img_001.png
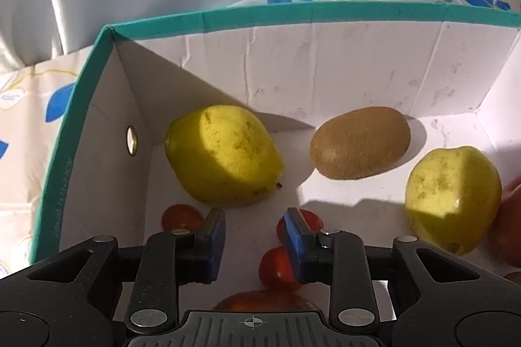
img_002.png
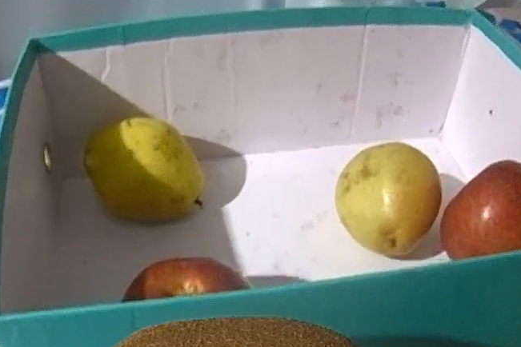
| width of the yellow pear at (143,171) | 0.06m |
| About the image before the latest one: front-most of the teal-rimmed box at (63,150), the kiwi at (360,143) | The teal-rimmed box |
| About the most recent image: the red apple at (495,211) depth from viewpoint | 0.29m |
